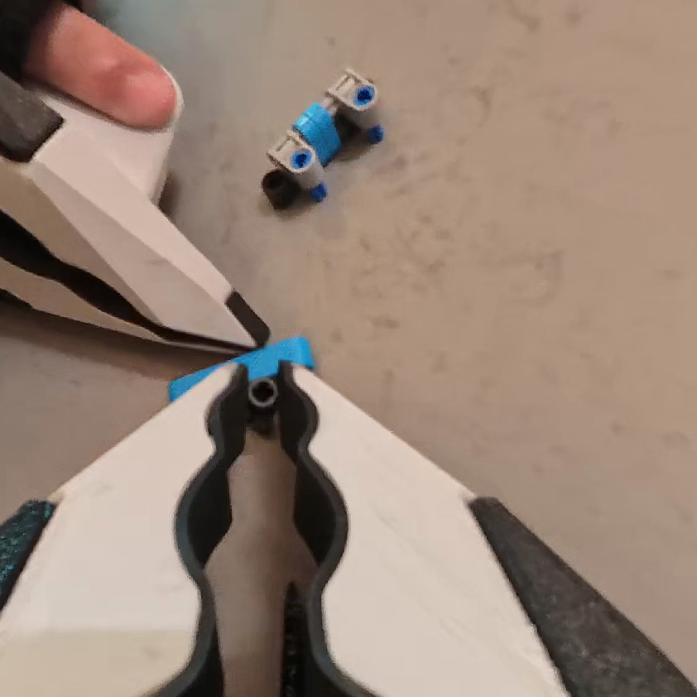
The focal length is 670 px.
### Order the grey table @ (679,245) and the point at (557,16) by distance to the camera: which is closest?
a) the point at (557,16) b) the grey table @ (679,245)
b

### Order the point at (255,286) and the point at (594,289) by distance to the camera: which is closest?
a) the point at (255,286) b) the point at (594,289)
b

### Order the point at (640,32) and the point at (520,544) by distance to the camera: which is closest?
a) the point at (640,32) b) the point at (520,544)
b

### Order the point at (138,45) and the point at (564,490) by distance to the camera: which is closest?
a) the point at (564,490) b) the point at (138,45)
a

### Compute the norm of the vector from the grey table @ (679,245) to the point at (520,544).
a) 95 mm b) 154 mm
a

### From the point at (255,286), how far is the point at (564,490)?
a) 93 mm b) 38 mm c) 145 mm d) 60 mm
a

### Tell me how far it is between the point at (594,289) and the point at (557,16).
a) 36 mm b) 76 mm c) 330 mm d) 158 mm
b

